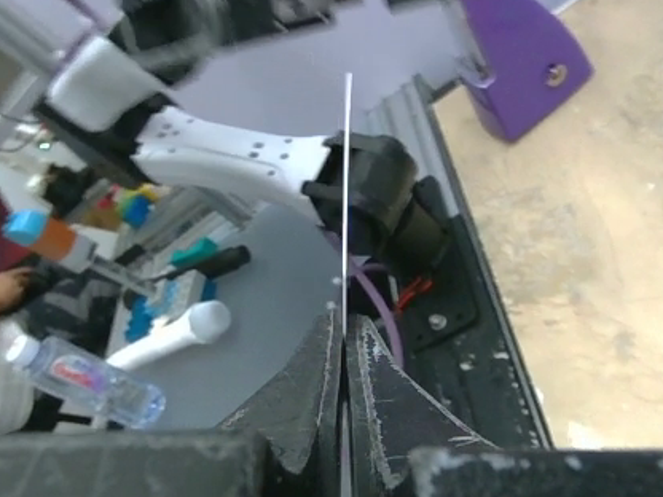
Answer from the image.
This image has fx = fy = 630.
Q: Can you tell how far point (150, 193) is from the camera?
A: 1.286 m
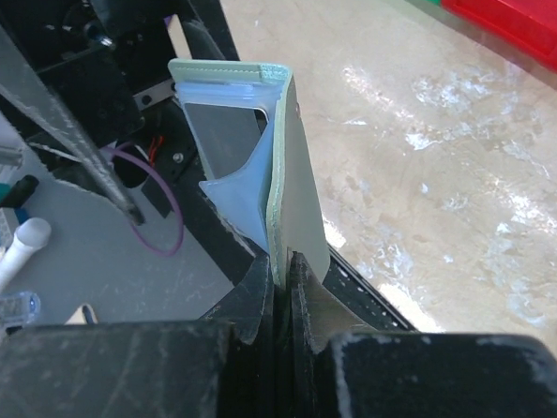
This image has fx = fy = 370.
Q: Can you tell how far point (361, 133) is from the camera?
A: 0.389 m
